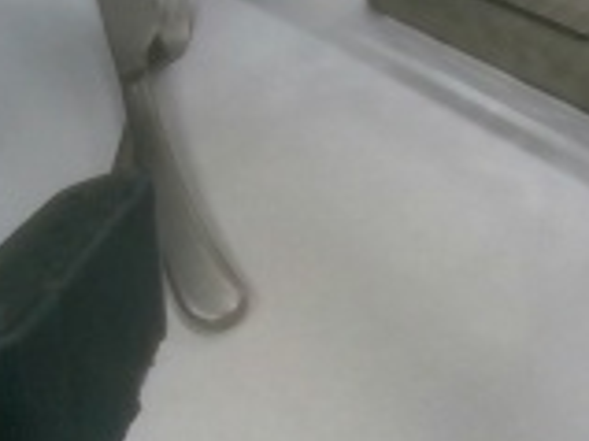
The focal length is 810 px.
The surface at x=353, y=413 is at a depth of 20.6 centimetres.
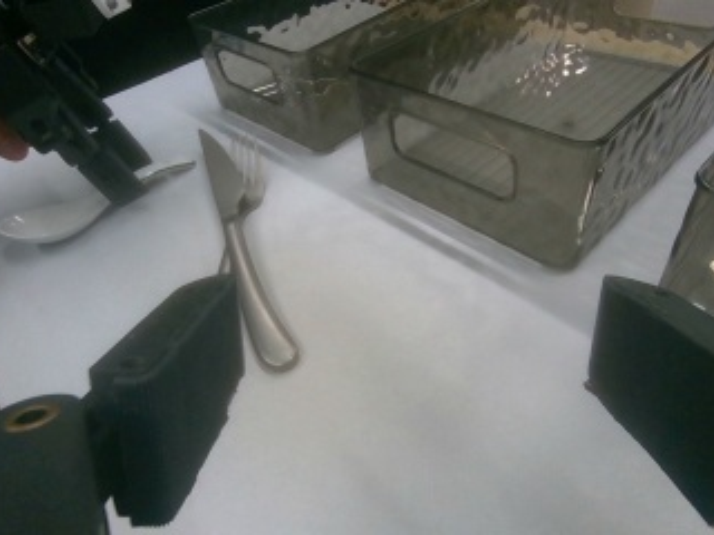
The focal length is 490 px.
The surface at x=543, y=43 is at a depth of 40.6 centimetres.
